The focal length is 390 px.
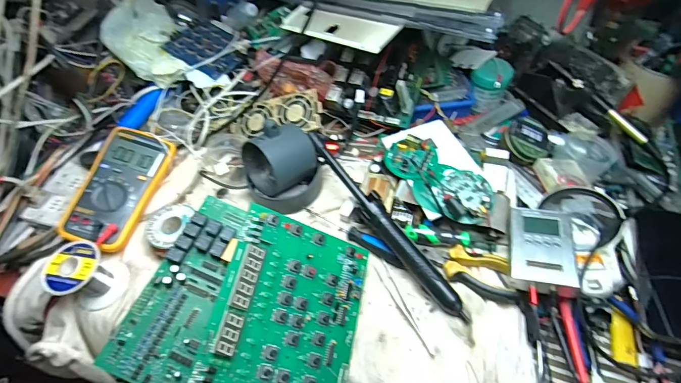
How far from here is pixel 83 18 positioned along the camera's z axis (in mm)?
644

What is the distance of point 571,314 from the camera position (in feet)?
1.399

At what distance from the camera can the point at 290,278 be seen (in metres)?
0.416

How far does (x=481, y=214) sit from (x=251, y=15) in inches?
19.20

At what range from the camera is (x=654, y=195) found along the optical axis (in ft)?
1.601

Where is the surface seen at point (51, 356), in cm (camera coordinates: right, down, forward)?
(-33.0, 18.9, 44.3)

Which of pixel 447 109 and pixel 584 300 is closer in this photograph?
pixel 584 300

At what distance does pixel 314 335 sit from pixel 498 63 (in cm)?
48.5

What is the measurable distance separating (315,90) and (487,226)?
317mm

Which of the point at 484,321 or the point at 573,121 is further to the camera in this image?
the point at 573,121

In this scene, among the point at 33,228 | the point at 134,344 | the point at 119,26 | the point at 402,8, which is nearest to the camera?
the point at 134,344

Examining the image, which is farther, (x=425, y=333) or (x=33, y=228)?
(x=33, y=228)

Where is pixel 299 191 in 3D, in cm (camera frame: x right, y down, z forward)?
(-5.7, 0.0, 53.4)

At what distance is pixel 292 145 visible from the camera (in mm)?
507

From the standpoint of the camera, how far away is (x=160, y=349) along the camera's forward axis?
425 mm

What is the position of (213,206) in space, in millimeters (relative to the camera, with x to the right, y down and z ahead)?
(-169, 21, 516)

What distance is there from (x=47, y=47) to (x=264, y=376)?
1.933 feet

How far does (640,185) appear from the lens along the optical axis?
0.512 m

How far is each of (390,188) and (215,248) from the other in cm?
23.7

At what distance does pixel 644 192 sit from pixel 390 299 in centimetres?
36.3

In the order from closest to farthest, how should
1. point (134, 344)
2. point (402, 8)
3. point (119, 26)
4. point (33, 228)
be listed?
point (134, 344)
point (402, 8)
point (33, 228)
point (119, 26)

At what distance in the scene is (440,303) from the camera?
1.478 ft

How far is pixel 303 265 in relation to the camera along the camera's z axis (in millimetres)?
428
